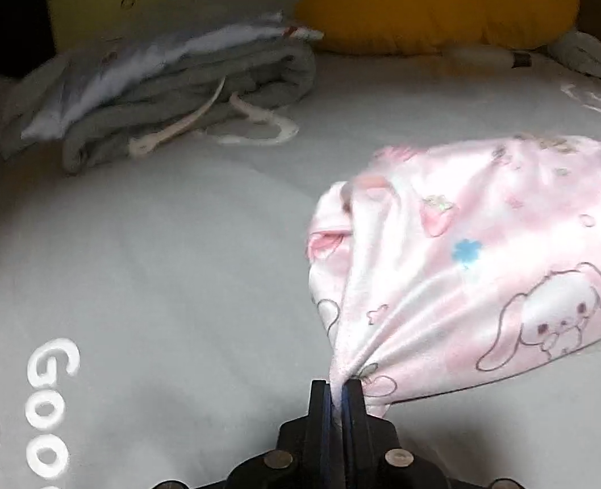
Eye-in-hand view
Would you say the spot at pixel (x=566, y=354) sits under 20 cm away from the camera?
Answer:
Yes.
Point to the grey bed sheet.
Answer:
(x=149, y=273)
Which is farther out, the spot at pixel (x=324, y=413) or the spot at pixel (x=211, y=405)?
Answer:
The spot at pixel (x=211, y=405), I'd say.
